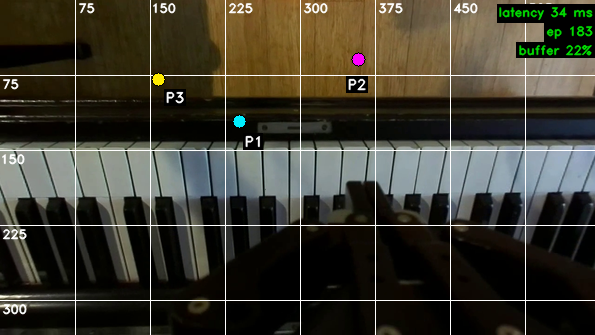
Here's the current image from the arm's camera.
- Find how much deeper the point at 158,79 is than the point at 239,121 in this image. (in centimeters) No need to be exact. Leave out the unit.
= 70
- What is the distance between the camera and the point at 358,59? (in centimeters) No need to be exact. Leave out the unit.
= 101
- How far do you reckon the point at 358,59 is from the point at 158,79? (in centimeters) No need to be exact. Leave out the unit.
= 60
